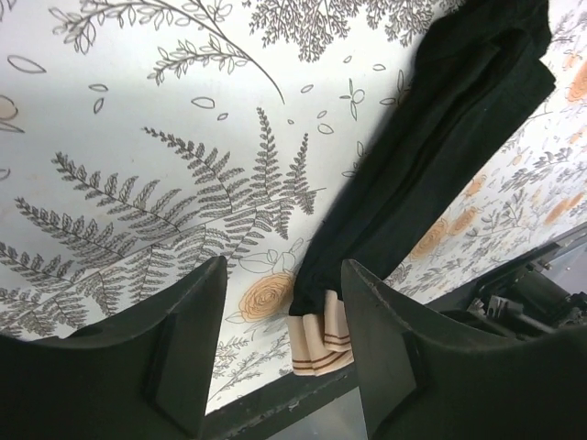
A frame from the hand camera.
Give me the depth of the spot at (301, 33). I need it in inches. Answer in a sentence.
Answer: The depth is 5.1 in.
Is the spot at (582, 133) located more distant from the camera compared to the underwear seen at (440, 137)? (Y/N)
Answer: Y
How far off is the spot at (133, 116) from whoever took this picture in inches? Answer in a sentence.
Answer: It's 4.6 in away.
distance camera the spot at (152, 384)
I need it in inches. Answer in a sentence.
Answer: The camera is 2.8 in from the spot at (152, 384).
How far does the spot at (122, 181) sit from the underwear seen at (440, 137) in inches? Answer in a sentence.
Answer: That's roughly 5.9 in.
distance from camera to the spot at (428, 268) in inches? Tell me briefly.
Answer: About 12.8 in.
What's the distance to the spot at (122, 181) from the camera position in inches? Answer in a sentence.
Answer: I'd estimate 5.1 in.
